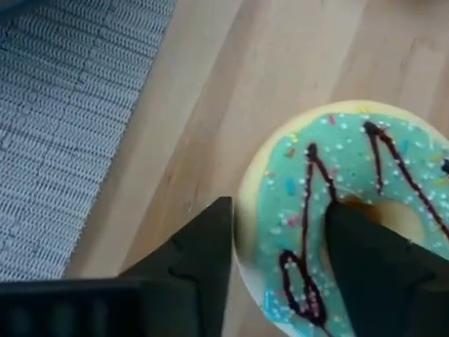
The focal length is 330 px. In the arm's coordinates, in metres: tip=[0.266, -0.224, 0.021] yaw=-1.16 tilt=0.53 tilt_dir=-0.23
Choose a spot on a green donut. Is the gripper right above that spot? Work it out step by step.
Green donut: pixel (373, 194)
Spot straight below the gripper: (283, 213)
Error right in the image ≈ 0.017 m
Error up in the image ≈ 0.007 m
Image right, in the arm's axes = (cos(yaw), sin(yaw)) = (cos(-1.16), sin(-1.16)) = (0.399, -0.917)
Image up, in the arm's axes = (-sin(yaw), cos(yaw)) = (0.917, 0.399)
Move = error right × image right + error up × image up = 0.017 × (0.399, -0.917) + 0.007 × (0.917, 0.399) = (0.013, -0.013) m
Goal = tip + move = (0.266, -0.224) + (0.013, -0.013) = (0.279, -0.237) m
Length of the move = √(0.013² + (-0.013)²) = 0.018 m
Lined up (within 0.02 m)? 0.018 < 0.02, so yes
